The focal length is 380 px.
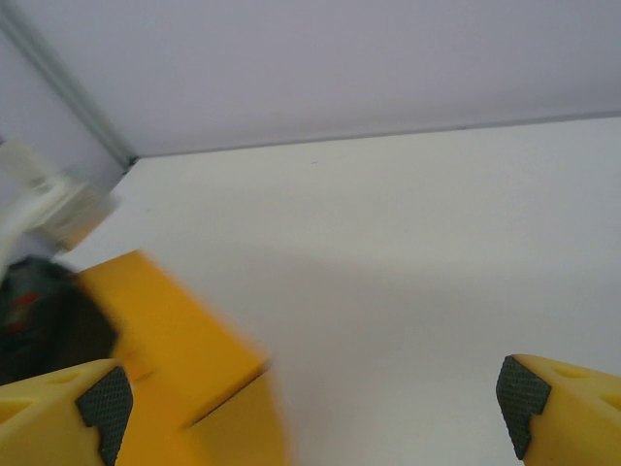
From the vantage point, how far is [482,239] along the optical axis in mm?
383

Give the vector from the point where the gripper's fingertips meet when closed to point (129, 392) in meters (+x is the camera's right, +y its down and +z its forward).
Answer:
(-0.047, 0.005, 0.001)

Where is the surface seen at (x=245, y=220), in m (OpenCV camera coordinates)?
(-0.096, -0.016, 0.537)

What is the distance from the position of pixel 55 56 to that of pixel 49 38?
0.031 meters

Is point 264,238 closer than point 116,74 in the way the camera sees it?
Yes

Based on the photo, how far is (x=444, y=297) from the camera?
35.5cm

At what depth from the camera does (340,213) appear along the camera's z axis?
0.482 meters

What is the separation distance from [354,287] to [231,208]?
0.259 metres

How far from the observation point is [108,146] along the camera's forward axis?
0.802 metres

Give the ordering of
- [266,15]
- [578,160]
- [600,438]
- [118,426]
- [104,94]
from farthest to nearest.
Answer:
[104,94], [266,15], [578,160], [118,426], [600,438]

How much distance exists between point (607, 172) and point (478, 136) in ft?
0.494

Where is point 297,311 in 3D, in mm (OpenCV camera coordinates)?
(-16, 83, 401)

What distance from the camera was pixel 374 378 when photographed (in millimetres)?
325

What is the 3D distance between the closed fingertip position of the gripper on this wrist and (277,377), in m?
0.284

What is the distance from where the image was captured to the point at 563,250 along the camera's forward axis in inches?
13.61

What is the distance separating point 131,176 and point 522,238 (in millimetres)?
709

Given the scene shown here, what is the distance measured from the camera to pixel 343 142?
587 mm

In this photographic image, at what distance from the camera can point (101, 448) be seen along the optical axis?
0.083 metres

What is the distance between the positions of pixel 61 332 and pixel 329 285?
0.258m

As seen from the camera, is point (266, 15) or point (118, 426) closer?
point (118, 426)

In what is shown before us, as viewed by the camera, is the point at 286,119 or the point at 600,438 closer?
the point at 600,438

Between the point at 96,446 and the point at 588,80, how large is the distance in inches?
21.66

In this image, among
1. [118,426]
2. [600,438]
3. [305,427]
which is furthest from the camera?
[305,427]

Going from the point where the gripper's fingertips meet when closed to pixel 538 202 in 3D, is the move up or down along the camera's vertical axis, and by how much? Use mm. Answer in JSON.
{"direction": "up", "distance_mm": 67}

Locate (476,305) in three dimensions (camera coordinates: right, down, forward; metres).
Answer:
(0.147, 0.065, 0.338)

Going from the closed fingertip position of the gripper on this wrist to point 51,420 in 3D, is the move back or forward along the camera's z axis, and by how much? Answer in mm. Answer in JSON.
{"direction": "back", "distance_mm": 26}

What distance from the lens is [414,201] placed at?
45.2cm
